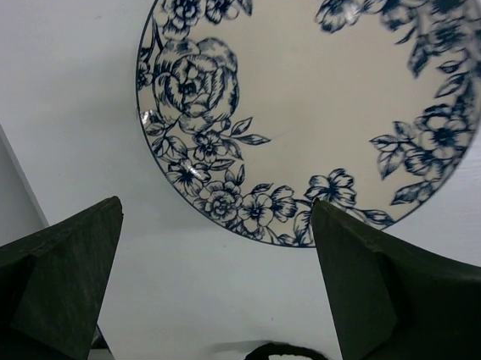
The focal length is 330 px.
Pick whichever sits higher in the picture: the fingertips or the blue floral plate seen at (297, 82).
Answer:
The blue floral plate seen at (297, 82).
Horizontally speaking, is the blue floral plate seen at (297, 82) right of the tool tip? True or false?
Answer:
True.
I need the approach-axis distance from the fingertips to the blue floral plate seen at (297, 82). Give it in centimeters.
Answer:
~10.7 centimetres.
